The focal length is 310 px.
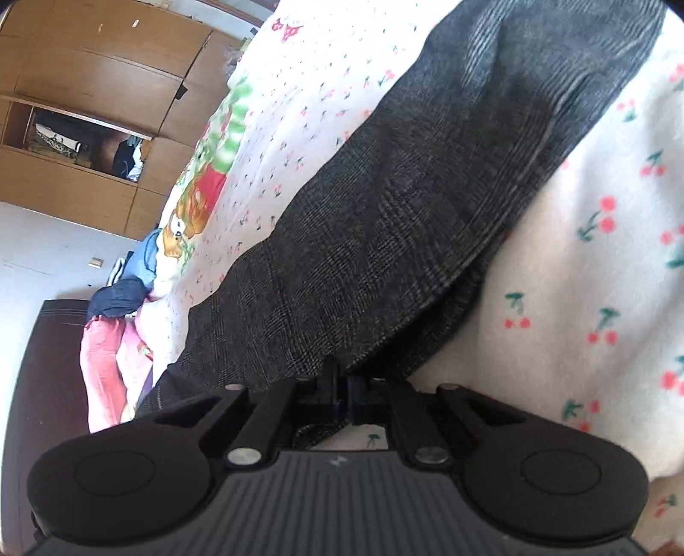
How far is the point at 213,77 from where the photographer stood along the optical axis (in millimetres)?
1636

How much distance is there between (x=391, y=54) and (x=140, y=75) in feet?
6.92

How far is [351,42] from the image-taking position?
0.26 metres

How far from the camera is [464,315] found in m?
0.11

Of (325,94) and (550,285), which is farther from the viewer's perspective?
(325,94)

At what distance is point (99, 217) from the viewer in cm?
184.8

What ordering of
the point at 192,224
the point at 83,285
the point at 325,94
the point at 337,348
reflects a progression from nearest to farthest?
the point at 337,348
the point at 325,94
the point at 192,224
the point at 83,285

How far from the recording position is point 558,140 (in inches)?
3.07

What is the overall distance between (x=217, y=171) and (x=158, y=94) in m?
1.74

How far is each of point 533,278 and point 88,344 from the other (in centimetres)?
113.1

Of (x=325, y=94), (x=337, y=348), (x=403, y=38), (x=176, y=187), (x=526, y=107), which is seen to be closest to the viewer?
(x=526, y=107)

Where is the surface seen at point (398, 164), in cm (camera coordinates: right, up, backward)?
(2.8, 5.6, -13.7)

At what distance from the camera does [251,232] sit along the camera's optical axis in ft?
0.96

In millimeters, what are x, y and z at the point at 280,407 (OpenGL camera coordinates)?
(-15, -31, -77)

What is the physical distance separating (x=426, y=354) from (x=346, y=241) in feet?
0.23

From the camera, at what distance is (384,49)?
216 millimetres

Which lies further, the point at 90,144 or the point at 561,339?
the point at 90,144

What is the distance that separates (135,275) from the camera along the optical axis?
926mm

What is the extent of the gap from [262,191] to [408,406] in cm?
28.3

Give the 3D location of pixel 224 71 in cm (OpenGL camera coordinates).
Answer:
(-73.2, 139.2, -161.4)

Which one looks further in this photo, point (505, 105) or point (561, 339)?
point (505, 105)

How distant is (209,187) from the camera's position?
55.0 cm

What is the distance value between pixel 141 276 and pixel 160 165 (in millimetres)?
1378
